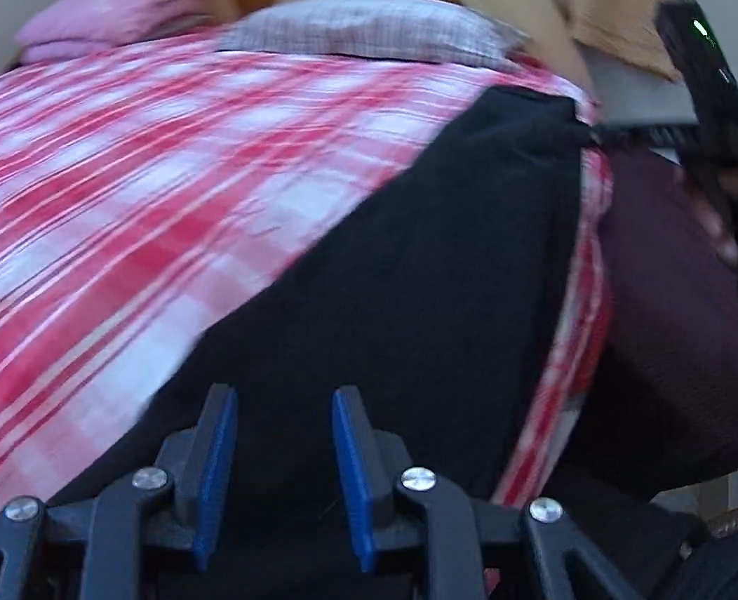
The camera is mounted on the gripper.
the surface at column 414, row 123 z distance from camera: 41 centimetres
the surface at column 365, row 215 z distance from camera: 28 centimetres
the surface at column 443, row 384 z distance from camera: 20 centimetres
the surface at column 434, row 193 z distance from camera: 29 centimetres
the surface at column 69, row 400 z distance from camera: 18 centimetres
